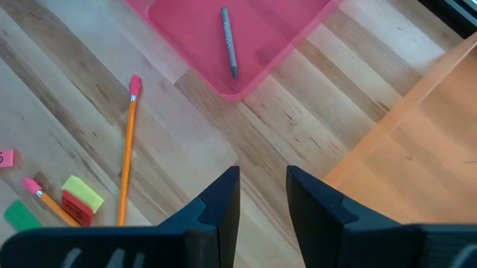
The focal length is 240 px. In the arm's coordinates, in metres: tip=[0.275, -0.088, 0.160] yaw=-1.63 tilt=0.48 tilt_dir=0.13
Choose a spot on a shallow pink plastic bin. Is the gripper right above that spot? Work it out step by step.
Shallow pink plastic bin: pixel (223, 51)
Where the gripper would land: (267, 167)
Gap right in the picture ≈ -0.051 m
Gap up in the picture ≈ 0.137 m
Picture right, in the arm's axes = (cos(yaw), sin(yaw)) = (cos(-1.63), sin(-1.63)) = (-0.059, -0.998)
Picture up, in the arm's axes = (-sin(yaw), cos(yaw)) = (0.998, -0.059)
Move = gap right * picture right + gap up * picture up = -0.051 * (-0.059, -0.998) + 0.137 * (0.998, -0.059) = (0.140, 0.043) m
New position = tip + move = (0.275, -0.088) + (0.140, 0.043) = (0.415, -0.045) m
Length of the move = sqrt(0.140^2 + 0.043^2) = 0.146 m
Lined up (within 0.02 m)? 0.146 >= 0.02, so no
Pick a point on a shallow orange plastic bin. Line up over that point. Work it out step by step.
Shallow orange plastic bin: pixel (417, 141)
Where the gripper would land: (267, 167)
Gap right in the picture ≈ 0.172 m
Gap up in the picture ≈ 0.029 m
Picture right, in the arm's axes = (cos(yaw), sin(yaw)) = (cos(-1.63), sin(-1.63)) = (-0.059, -0.998)
Picture up, in the arm's axes = (-sin(yaw), cos(yaw)) = (0.998, -0.059)
Move = gap right * picture right + gap up * picture up = 0.172 * (-0.059, -0.998) + 0.029 * (0.998, -0.059) = (0.019, -0.173) m
New position = tip + move = (0.275, -0.088) + (0.019, -0.173) = (0.294, -0.261) m
Length of the move = sqrt(0.019^2 + (-0.173)^2) = 0.174 m
Lined up before moving (within 0.02 m)? 0.174 >= 0.02, so no
